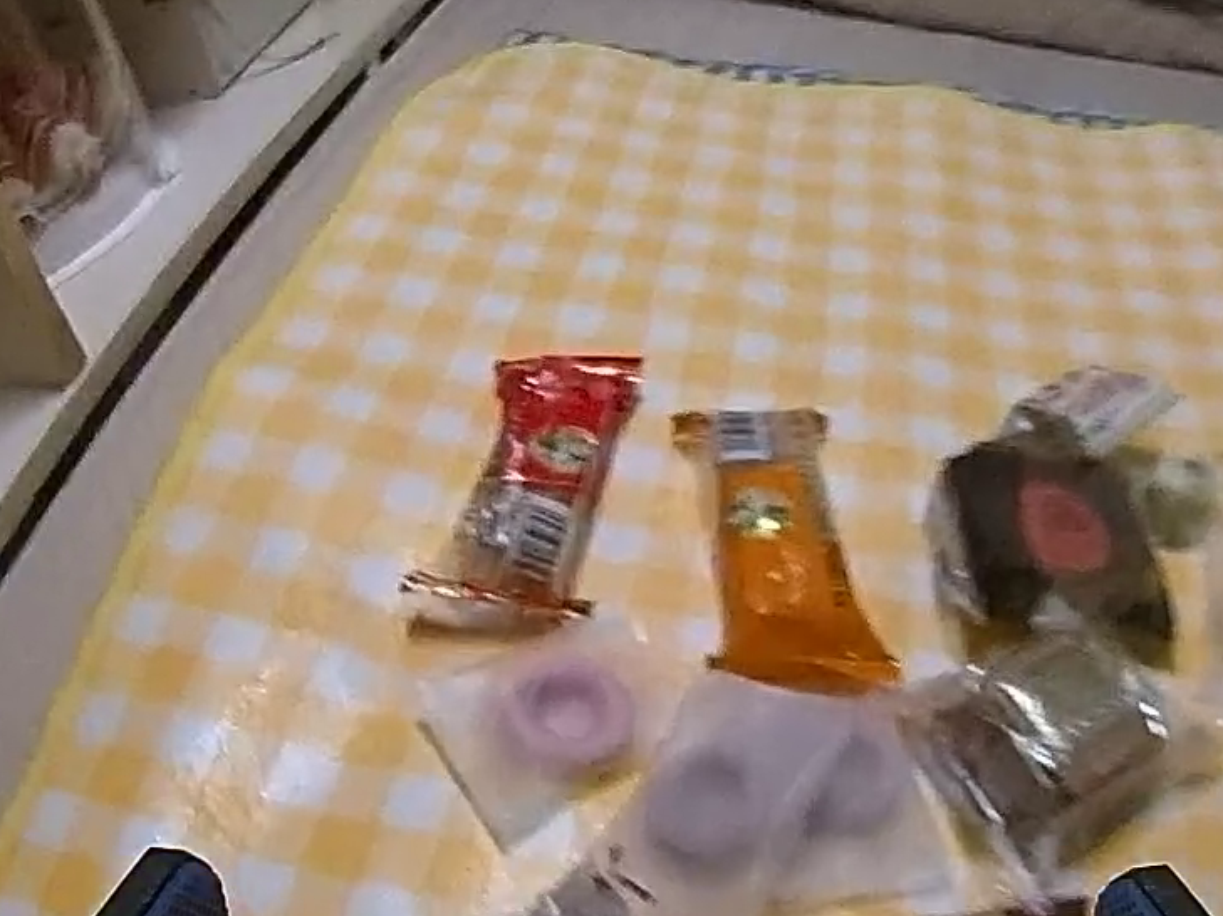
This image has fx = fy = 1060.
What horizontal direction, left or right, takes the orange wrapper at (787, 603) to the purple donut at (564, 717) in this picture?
left
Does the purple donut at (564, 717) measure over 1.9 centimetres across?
yes
